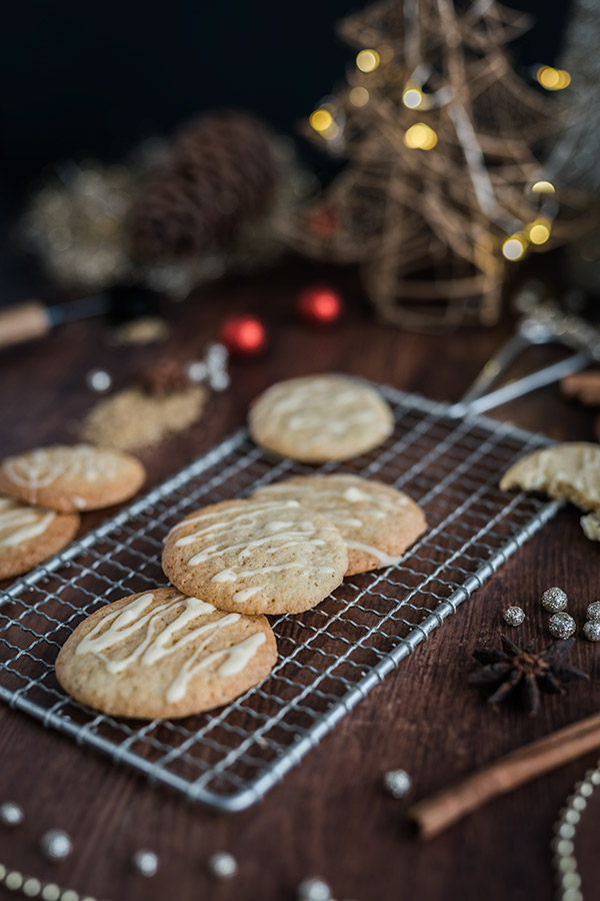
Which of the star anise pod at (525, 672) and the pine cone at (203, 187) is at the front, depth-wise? The star anise pod.
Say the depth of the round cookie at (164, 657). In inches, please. 15.2 inches.
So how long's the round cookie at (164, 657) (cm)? 6.3 centimetres.
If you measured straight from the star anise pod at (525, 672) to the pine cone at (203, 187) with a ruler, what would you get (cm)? 30.8 centimetres.
